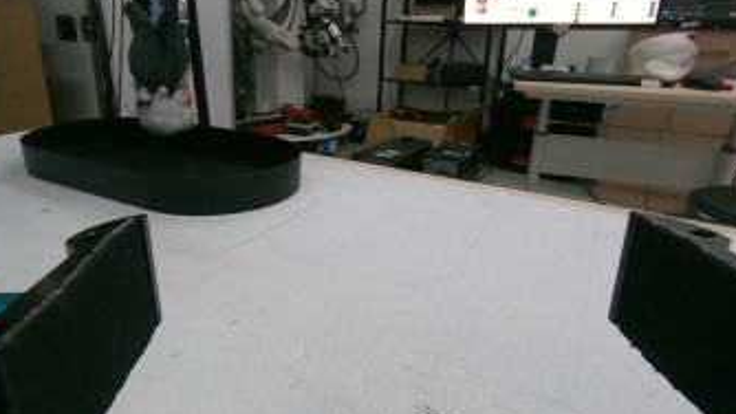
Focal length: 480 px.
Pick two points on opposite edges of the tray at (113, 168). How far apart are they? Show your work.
Real span ≈ 25.1 cm
Opposite edges: (23, 153), (298, 181)
Apparent span = √((298 − 23)² + (181 − 153)²) = 276 px
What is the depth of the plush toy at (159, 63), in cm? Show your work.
Real span ≈ 10.5 cm
Opposite edges: (153, 21), (170, 132)
Apparent span = √((170 − 153)² + (132 − 21)²) = 112 px
Depth = focal length × real span / apparent span = 480 × 10.5 / 112 = 45.0 cm
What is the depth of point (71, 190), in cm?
40.9
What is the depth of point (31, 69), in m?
1.819
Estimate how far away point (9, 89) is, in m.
1.771
